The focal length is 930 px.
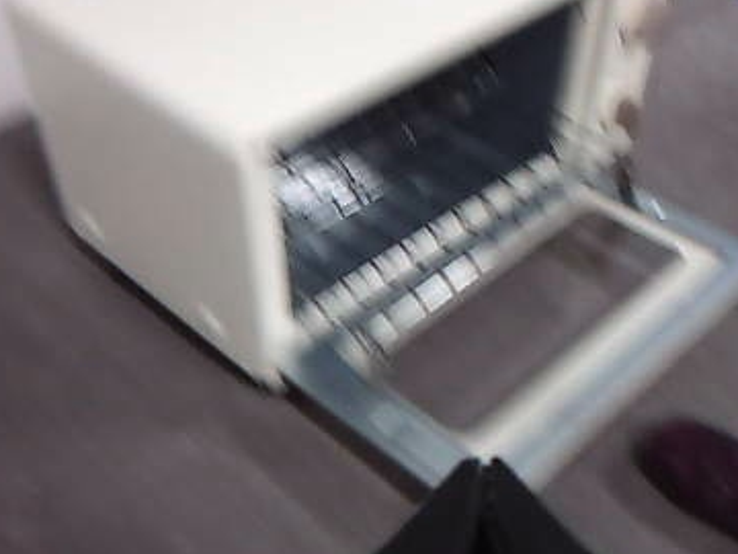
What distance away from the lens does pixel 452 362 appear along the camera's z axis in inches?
23.33

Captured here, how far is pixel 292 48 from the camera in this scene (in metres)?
0.48

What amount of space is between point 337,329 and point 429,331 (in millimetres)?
78

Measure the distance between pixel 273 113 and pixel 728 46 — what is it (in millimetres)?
609

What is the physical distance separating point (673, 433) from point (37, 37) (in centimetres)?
40.9

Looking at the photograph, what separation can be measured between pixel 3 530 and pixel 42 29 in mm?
265

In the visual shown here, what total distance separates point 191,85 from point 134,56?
40mm

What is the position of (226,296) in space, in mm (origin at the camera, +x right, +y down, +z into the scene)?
(-77, 11, 518)

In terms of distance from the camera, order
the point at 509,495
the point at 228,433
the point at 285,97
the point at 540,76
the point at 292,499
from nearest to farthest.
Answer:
the point at 509,495 < the point at 285,97 < the point at 292,499 < the point at 228,433 < the point at 540,76

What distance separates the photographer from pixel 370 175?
27.27 inches

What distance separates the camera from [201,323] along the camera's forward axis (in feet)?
1.86

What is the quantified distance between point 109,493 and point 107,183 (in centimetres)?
17.6

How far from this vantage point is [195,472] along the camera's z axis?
0.54 meters

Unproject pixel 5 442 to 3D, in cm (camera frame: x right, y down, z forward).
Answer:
(-20.7, 9.6, 56.5)

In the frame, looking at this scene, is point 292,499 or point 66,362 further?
point 66,362

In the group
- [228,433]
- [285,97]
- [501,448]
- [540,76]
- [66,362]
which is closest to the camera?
[285,97]

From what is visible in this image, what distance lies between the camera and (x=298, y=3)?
0.52 m

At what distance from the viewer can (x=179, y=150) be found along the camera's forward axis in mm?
466

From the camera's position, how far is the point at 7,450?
1.840 ft

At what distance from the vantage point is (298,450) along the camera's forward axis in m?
0.55

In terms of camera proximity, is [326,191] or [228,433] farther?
[326,191]

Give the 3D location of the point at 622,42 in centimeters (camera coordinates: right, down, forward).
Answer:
(17.2, -16.0, 62.4)

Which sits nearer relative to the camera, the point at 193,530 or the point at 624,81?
the point at 193,530
